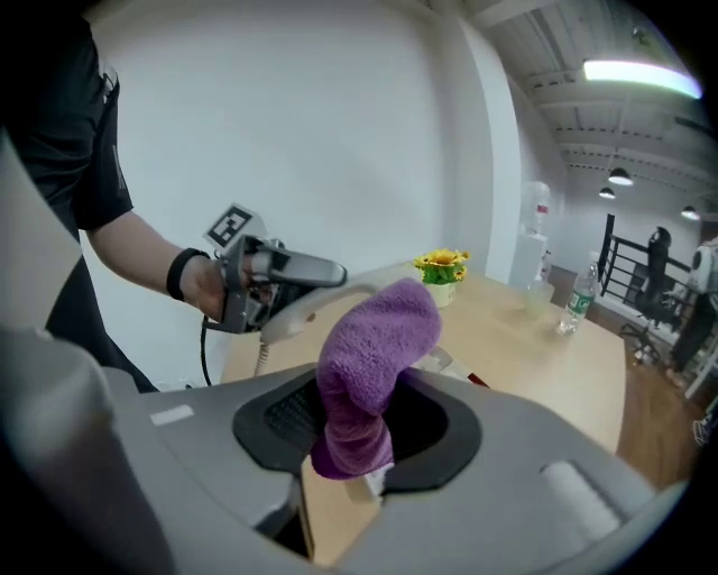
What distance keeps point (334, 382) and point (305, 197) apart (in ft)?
2.396

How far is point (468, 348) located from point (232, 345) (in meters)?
0.643

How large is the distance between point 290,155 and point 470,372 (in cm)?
86.4

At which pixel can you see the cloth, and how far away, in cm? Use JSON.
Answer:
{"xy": [374, 358], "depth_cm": 8.1}

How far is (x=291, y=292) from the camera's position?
207mm

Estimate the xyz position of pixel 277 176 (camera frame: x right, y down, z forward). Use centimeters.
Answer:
(-32.7, -42.2, 56.9)

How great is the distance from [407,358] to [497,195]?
47.10 inches

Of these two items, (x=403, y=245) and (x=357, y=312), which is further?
(x=403, y=245)

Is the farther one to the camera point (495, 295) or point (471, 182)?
point (471, 182)

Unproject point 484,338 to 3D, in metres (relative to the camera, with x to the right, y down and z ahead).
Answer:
(0.312, 0.139, 0.362)

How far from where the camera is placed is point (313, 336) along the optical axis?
453 millimetres

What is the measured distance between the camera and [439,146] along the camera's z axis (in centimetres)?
80.4

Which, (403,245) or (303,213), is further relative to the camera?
(403,245)

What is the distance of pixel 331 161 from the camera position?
629mm

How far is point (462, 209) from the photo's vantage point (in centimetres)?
96.0

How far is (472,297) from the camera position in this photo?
539 millimetres

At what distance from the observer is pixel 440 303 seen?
0.497m

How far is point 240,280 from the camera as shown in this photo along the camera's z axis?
0.515 feet
